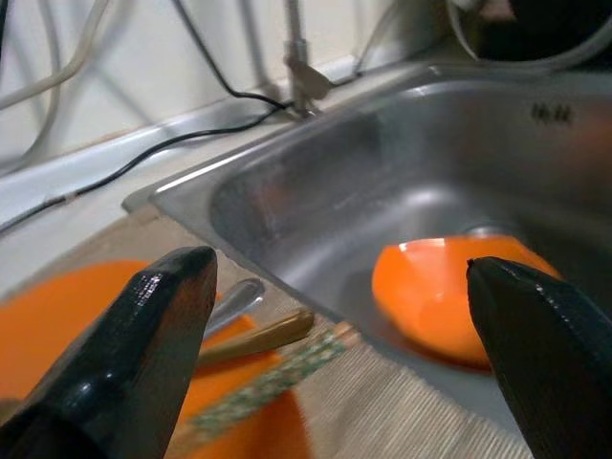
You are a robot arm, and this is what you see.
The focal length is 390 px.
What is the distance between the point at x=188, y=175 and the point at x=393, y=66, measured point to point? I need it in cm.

Measured point to point, the point at x=188, y=175 and the point at x=393, y=66 are 42.1 centimetres apart.

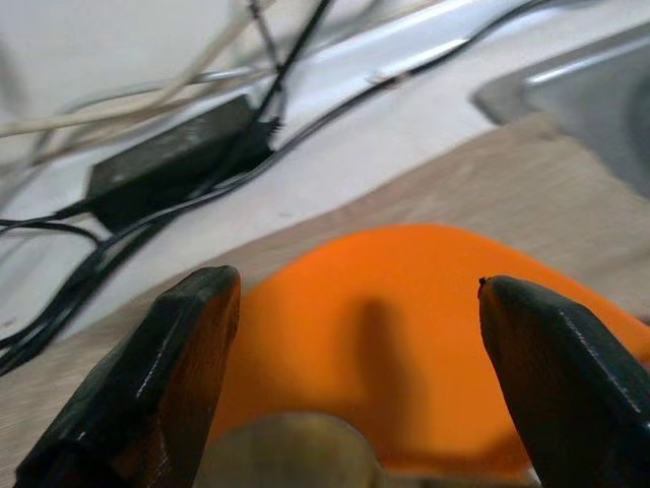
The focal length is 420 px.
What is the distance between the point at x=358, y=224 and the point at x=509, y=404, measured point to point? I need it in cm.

Measured point to point, the point at x=358, y=224 and the point at x=509, y=404 are 13.4 centimetres apart.

